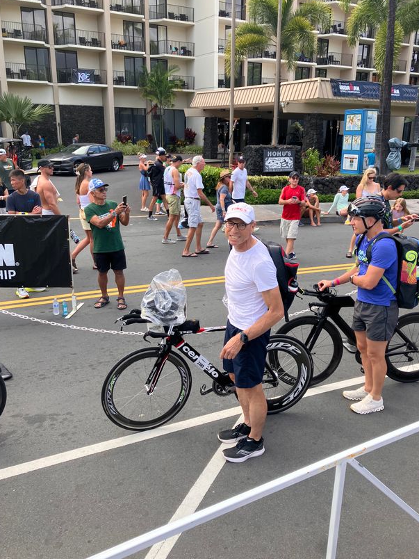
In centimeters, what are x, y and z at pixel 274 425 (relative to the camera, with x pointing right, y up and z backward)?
(57, -129, -432)

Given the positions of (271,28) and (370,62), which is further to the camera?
(370,62)

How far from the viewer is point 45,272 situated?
7.12 meters

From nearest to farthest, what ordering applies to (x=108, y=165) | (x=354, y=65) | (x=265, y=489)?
(x=265, y=489)
(x=108, y=165)
(x=354, y=65)

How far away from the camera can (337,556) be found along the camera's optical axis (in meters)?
2.87

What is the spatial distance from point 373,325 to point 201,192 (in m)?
6.72

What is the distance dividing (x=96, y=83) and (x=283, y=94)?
765 inches

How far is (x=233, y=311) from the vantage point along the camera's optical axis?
369cm

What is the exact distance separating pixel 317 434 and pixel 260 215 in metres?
11.8

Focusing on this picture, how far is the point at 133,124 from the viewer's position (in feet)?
138

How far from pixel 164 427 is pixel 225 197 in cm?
690

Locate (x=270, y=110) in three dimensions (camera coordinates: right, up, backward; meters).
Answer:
(4.05, 11.16, -32.40)

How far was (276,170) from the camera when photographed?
1935cm

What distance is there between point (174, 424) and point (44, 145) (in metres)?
37.4

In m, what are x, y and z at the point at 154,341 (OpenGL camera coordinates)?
(-0.68, -0.77, -6.09)

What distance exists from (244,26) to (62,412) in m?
27.8

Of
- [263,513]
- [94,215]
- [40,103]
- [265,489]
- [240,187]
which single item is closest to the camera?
[265,489]

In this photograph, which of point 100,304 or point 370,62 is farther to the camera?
point 370,62

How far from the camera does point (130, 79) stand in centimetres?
4109

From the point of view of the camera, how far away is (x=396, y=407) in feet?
14.9

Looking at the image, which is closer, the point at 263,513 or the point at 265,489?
the point at 265,489

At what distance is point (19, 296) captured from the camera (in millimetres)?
7763

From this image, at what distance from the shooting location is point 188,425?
4.27 m
